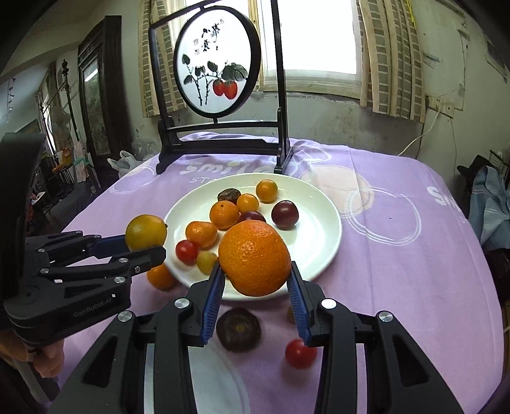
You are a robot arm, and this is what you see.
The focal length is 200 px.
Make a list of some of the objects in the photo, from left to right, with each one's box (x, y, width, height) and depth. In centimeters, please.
clear plastic bag: [107, 150, 35, 28]; 101.2 cm
white plate: [164, 173, 178, 128]; 25.6 cm
red cherry tomato: [175, 240, 23, 26]; 22.8 cm
red cherry tomato: [213, 79, 12, 17]; 36.5 cm
red cherry tomato: [224, 81, 14, 19]; 35.0 cm
dark purple grape: [237, 211, 29, 12]; 25.4 cm
dark purple grape: [271, 200, 28, 30]; 26.5 cm
red cherry tomato: [285, 339, 32, 30]; 13.5 cm

